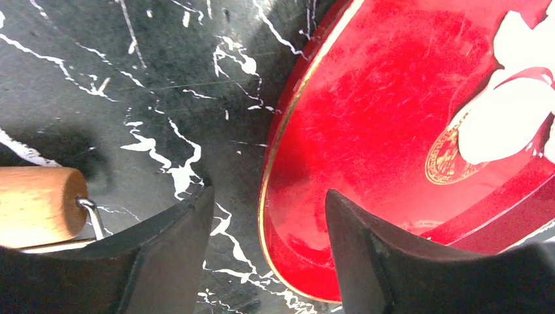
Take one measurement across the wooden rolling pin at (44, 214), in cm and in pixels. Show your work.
True size ≈ 2.8 cm
Edge pixels: (44, 167), (44, 244)
Size in the image = 244 - 167 = 77 px
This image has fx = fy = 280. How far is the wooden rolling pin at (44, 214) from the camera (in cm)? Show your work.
Distance = focal length × true size / size in the image = 280 × 2.8 / 77 = 10.2 cm
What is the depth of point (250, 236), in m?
0.184
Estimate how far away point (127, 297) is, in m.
0.062
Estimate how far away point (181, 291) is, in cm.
9.8
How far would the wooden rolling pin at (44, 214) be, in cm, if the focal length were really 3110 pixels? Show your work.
Distance = focal length × true size / size in the image = 3110 × 2.8 / 77 = 113.1 cm
